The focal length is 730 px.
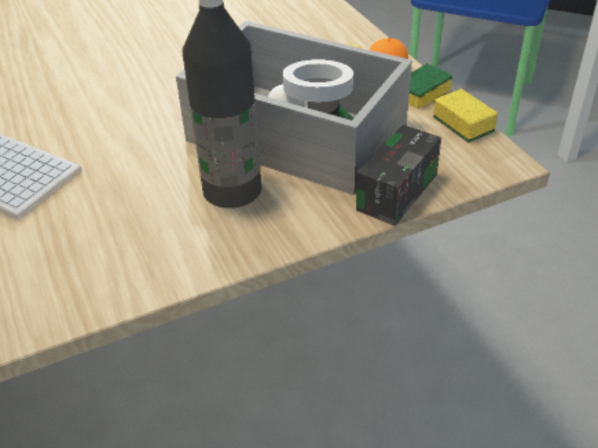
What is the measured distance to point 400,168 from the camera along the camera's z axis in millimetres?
1001

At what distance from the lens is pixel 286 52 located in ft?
3.98

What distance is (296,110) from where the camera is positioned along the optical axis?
102.3cm

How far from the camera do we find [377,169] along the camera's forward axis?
1000 millimetres

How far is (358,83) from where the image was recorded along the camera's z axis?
1.18 metres

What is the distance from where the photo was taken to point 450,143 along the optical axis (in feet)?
3.80

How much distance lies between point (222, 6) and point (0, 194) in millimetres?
444

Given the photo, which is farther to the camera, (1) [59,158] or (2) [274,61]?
(2) [274,61]

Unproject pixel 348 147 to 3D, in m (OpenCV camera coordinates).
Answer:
(0.069, -0.106, 1.018)

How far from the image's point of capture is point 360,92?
118.7 centimetres

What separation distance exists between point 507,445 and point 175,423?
79.9 centimetres

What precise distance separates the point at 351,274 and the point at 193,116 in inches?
49.37

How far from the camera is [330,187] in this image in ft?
3.56

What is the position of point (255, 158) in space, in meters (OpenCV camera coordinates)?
(-0.062, -0.092, 1.026)

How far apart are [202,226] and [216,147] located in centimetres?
11.7

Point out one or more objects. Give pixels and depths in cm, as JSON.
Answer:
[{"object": "sponge", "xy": [428, 85], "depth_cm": 122.9}]
